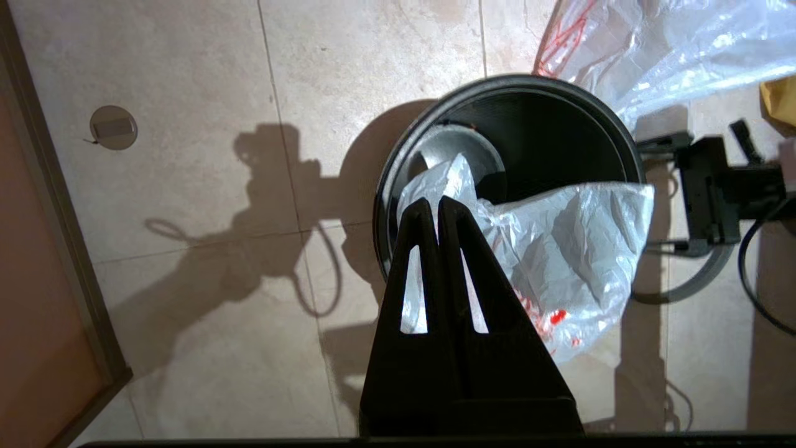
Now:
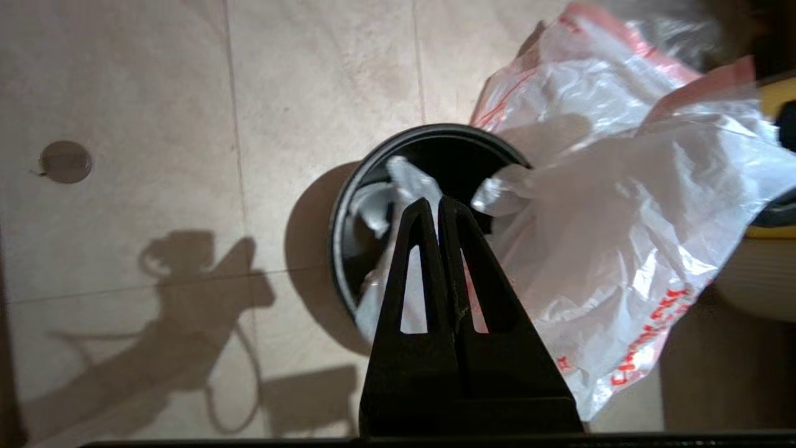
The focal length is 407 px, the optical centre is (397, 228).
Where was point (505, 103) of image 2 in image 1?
[586, 18]
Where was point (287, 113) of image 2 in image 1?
[325, 53]
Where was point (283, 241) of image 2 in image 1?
[332, 196]
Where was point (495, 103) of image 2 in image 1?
[573, 19]
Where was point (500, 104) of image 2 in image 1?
[581, 20]
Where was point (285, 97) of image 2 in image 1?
[321, 34]
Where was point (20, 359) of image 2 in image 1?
[112, 311]
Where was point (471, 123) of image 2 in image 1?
[542, 48]
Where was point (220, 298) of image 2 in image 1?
[275, 255]
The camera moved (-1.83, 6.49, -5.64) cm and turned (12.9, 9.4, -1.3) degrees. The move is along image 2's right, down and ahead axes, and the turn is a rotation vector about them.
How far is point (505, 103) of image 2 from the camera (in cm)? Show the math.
In image 1: (586, 18)
Lens distortion: small
Without the rotation = (586, 18) rotated by (-12.9, -9.4, 1.3) degrees = (502, 135)
Disparity in y = 135 - 103 = 32 px
Pixels from centre = 135 - 228 = -93 px
Depth = (focal length * move down - pixels from centre * move ahead) / disparity = (407 * 6.49 - (-93) * (-5.64)) / 32 = (2641.43 - 524.52) / 32 = 2116.91 / 32 = 66.2 cm
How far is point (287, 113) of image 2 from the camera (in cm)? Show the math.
In image 1: (325, 53)
Lens distortion: small
Without the rotation = (325, 53) rotated by (-12.9, -9.4, 1.3) degrees = (264, 147)
Disparity in y = 147 - 113 = 34 px
Pixels from centre = 147 - 228 = -81 px
Depth = (focal length * move down - pixels from centre * move ahead) / disparity = (407 * 6.49 - (-81) * (-5.64)) / 34 = (2641.43 - 456.84) / 34 = 2184.59 / 34 = 64.3 cm
